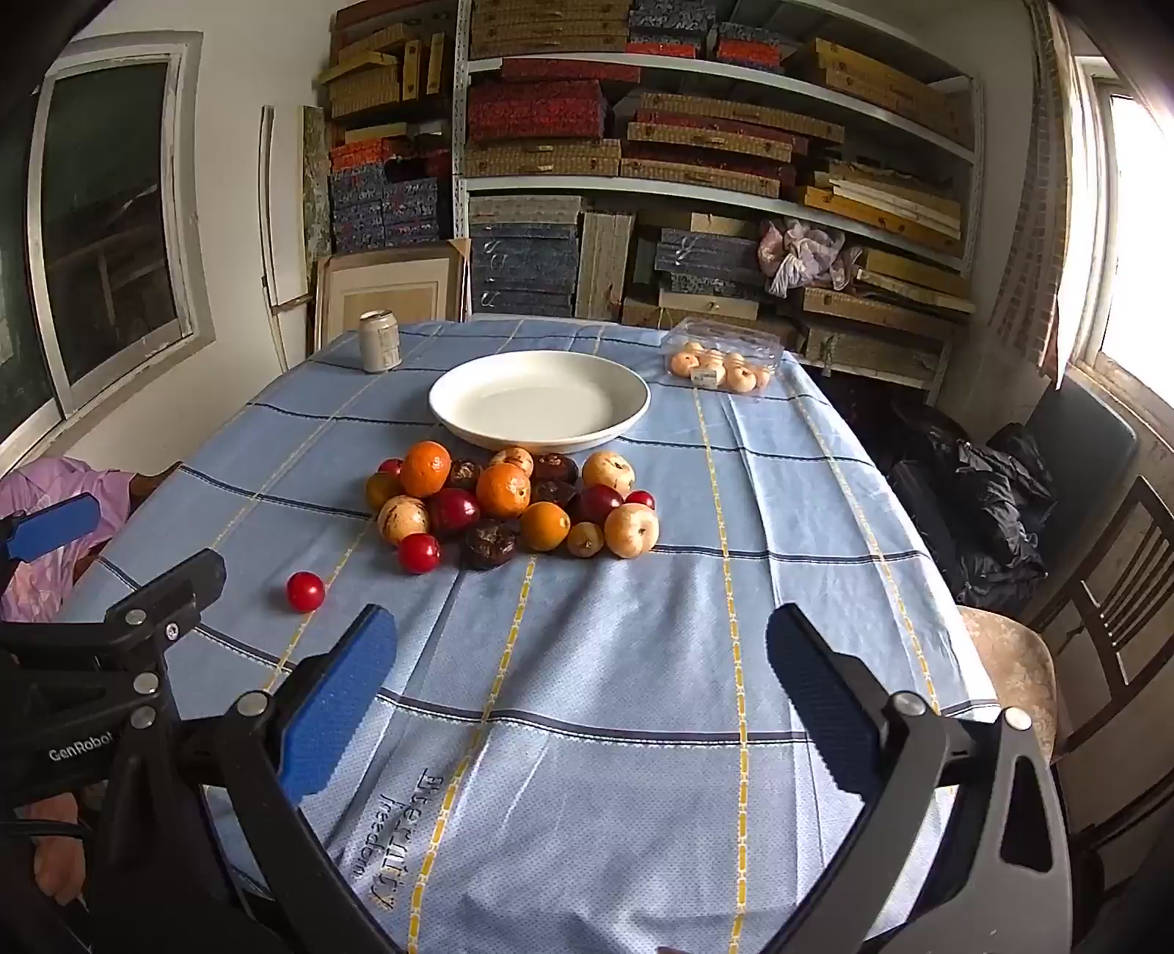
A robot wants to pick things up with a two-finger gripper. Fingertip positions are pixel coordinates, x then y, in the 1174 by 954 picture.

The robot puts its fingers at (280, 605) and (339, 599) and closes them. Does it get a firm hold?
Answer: Yes

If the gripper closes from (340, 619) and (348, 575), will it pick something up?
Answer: No

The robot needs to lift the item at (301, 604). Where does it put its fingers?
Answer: [[271, 602], [350, 592]]

